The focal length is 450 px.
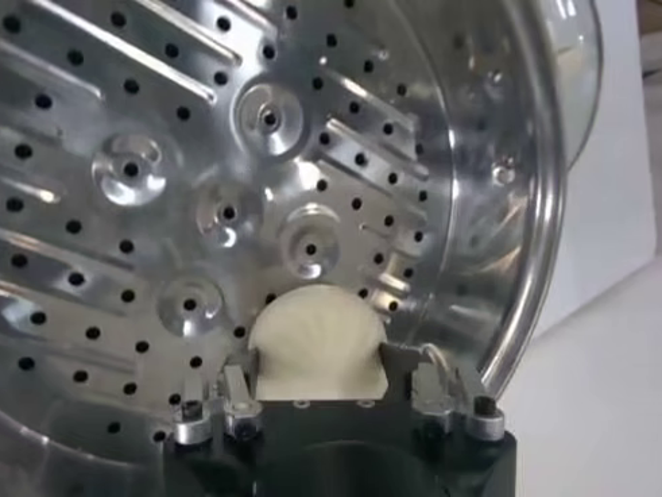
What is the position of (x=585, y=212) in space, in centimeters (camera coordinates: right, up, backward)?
(31.1, 4.3, -56.3)

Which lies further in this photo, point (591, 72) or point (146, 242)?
point (591, 72)

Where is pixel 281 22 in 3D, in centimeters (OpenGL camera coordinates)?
(-2.5, 11.0, -21.7)

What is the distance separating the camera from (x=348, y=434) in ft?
0.48

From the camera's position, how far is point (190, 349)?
0.795 ft

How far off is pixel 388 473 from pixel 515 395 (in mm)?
435

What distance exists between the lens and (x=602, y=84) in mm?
538

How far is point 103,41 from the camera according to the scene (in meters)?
0.18

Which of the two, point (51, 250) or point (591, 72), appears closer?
point (51, 250)

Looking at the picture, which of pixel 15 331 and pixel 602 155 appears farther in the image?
pixel 602 155

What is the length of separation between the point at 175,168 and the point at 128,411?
0.14 metres

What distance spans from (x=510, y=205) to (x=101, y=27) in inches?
8.31

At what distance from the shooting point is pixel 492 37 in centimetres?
20.2

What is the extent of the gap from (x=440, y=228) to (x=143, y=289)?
17.2 centimetres

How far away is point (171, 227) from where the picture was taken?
0.771 feet

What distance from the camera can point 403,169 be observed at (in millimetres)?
257

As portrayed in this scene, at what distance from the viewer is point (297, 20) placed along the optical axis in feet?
0.72
